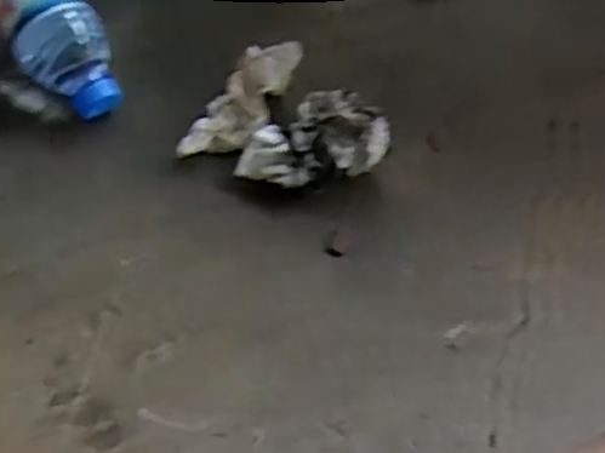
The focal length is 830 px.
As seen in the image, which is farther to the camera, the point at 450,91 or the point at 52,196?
the point at 450,91

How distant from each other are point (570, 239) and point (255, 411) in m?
0.243

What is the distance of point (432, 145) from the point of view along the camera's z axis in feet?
1.968

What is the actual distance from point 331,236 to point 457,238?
0.284 ft

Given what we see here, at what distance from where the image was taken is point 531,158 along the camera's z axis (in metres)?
0.593

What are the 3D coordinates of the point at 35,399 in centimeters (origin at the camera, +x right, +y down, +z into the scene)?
(-15.9, 10.3, 49.5)

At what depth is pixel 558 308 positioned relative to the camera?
53.7 centimetres

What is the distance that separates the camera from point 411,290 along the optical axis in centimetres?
54.2

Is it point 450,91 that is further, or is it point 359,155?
point 450,91

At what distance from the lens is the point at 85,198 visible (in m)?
0.561

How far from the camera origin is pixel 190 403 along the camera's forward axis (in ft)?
1.636

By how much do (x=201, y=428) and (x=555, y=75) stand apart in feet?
1.176

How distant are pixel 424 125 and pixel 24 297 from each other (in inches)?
11.92

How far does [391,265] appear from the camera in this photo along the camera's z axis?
0.551 meters

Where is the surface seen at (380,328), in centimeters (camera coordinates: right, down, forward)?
(5.0, 6.6, 53.0)

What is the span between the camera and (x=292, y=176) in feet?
1.847

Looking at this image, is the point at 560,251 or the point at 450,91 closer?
the point at 560,251

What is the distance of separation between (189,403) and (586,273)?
0.893ft

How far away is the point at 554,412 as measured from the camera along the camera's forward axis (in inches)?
19.79

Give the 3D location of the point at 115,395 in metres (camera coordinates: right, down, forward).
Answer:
(-0.113, 0.102, 0.501)

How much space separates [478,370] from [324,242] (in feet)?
0.427
